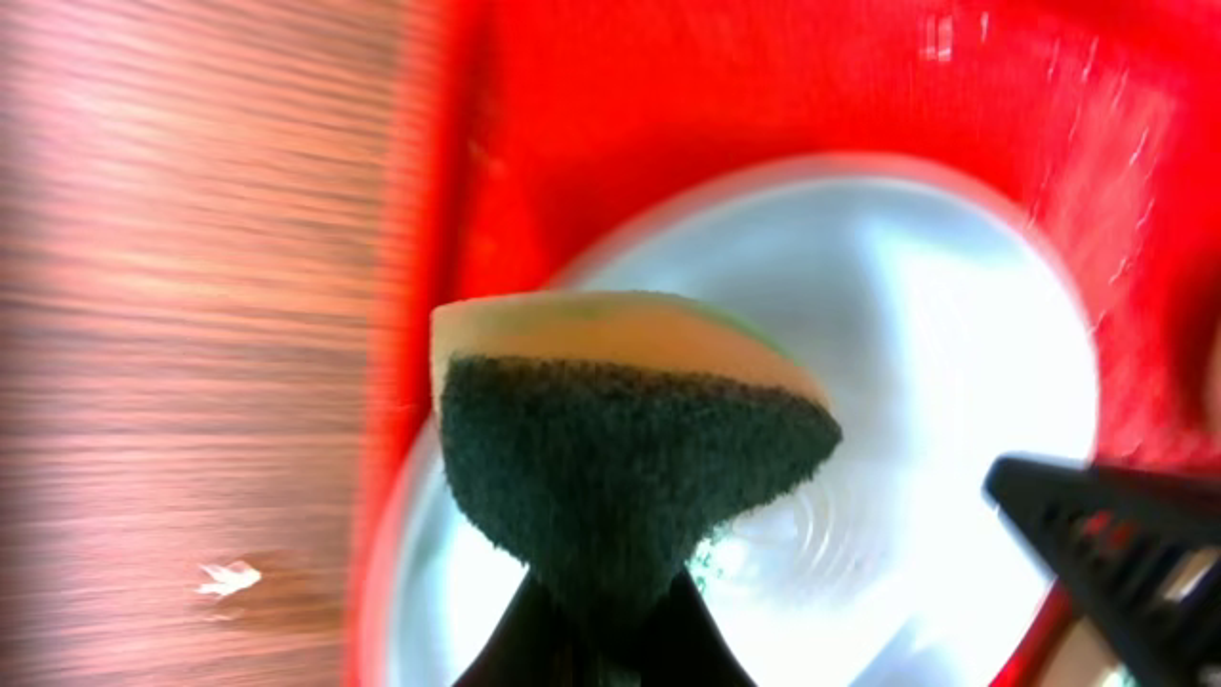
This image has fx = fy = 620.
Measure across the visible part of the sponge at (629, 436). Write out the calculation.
True size ≈ 3.8 cm
Opposite edges: (507, 297), (712, 531)
Size in the image = √((712 − 507)² + (531 − 297)²) = 311 px
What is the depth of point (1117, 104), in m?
0.158
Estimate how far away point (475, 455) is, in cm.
6.7
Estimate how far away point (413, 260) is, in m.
0.114
